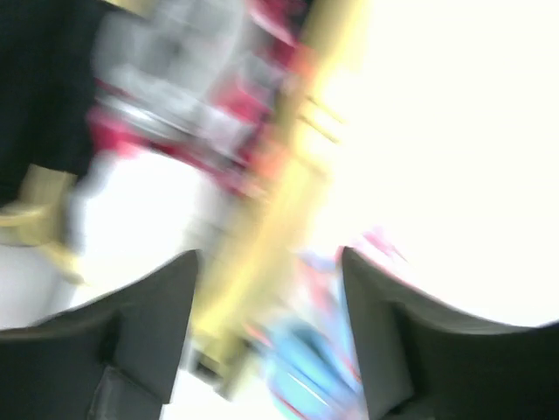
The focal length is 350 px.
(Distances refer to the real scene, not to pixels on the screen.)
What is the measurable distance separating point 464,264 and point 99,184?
1.006ft

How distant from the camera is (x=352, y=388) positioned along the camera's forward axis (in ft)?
0.767

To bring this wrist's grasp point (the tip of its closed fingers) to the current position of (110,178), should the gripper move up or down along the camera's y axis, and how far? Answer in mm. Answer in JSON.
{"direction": "up", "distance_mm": 49}

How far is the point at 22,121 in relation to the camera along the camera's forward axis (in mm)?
468

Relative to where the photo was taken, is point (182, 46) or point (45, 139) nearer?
point (182, 46)

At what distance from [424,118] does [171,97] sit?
0.232 m

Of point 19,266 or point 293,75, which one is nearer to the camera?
point 293,75

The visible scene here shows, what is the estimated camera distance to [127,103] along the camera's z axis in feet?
1.069

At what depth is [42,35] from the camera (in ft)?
1.499

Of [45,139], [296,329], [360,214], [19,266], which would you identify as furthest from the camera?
[19,266]

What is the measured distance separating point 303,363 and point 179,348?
0.140 m

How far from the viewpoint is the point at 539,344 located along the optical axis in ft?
0.119

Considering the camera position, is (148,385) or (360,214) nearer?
(148,385)

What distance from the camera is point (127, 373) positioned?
0.076 meters

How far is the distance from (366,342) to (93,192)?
0.279 metres

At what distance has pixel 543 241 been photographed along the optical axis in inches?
9.42

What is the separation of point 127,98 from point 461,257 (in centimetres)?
32.4

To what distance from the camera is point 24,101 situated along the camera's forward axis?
464 mm

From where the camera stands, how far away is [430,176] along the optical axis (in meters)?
0.290

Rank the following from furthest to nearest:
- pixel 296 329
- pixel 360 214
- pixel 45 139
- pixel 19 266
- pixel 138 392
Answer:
pixel 19 266
pixel 45 139
pixel 360 214
pixel 296 329
pixel 138 392

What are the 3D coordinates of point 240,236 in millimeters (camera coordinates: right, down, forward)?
(-28, 17, 243)

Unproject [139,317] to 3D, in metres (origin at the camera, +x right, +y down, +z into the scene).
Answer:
(-0.034, 0.025, 0.083)

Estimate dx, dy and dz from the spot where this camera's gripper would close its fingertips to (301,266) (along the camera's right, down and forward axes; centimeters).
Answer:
(2.5, 3.2, 18.2)

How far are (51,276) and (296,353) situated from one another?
1.994 ft

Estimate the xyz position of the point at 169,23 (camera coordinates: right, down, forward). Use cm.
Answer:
(-11.6, -19.5, 35.3)

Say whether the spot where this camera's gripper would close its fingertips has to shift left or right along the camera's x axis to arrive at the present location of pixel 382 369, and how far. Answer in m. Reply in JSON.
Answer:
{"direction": "right", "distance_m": 0.029}

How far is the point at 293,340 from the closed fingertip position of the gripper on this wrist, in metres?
0.117
